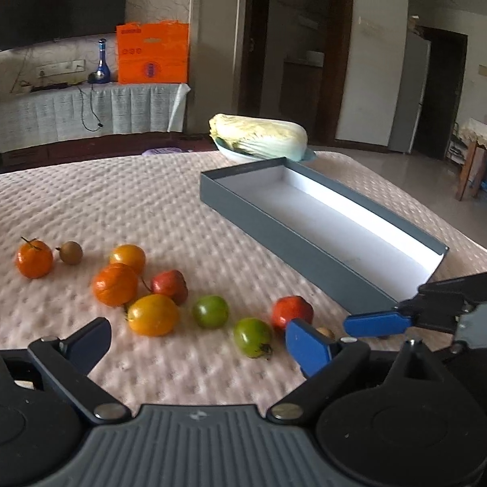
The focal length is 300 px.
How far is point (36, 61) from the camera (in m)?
1.530
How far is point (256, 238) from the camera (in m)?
0.339
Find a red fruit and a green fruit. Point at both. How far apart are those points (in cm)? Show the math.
Red fruit: at (292, 307), depth ~ 21.9 cm
Green fruit: at (210, 309), depth ~ 22.8 cm
Offset across the image ~ 6.3 cm
Depth offset = 22.8 - 21.9 = 0.9 cm
Total distance = sqrt(offset across the image**2 + depth offset**2) = sqrt(6.3**2 + 0.9**2) = 6.4 cm
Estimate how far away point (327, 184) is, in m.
0.418
